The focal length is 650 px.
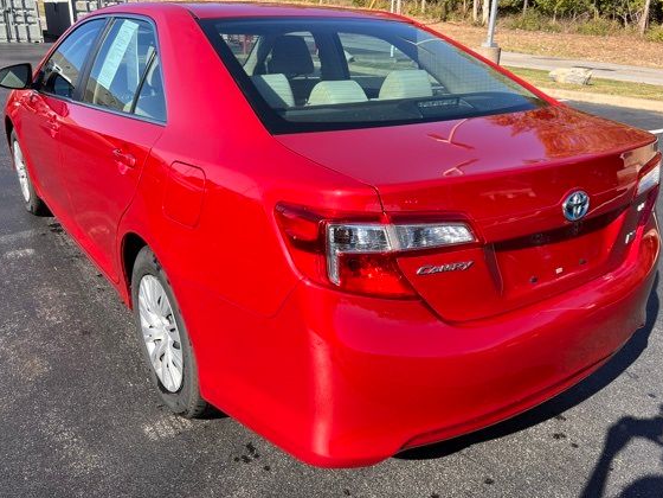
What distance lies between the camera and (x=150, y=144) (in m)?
2.52

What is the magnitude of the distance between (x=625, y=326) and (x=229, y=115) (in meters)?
1.64

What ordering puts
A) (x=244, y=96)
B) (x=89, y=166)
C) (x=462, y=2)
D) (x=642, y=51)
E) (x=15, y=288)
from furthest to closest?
1. (x=462, y=2)
2. (x=642, y=51)
3. (x=15, y=288)
4. (x=89, y=166)
5. (x=244, y=96)

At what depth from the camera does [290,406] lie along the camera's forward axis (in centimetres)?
194

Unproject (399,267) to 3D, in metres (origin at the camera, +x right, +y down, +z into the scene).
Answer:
(0.19, 0.05, 1.81)

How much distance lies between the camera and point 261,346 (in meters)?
1.99

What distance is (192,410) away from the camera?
2.59 meters

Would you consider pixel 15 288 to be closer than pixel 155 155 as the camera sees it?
No

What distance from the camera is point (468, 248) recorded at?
1.88m

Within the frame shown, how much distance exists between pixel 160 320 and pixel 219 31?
1.21 meters

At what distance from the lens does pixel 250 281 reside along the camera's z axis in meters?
1.97

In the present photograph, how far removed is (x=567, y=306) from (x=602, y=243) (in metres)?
0.31

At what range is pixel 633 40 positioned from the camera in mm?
35501

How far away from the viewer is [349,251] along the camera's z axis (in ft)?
5.83

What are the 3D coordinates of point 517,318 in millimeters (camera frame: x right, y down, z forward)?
(581, 216, 2033)

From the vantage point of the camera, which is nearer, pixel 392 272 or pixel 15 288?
pixel 392 272

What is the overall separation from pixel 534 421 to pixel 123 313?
7.43 feet

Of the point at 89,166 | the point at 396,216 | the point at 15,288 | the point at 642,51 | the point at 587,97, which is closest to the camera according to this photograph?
the point at 396,216

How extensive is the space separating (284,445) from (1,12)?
2847cm

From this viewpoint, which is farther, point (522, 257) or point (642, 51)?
point (642, 51)

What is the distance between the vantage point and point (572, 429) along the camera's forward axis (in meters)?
2.72

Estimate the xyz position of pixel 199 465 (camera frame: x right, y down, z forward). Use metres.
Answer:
(-0.50, 0.82, 2.49)

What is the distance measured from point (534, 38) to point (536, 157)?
119 ft
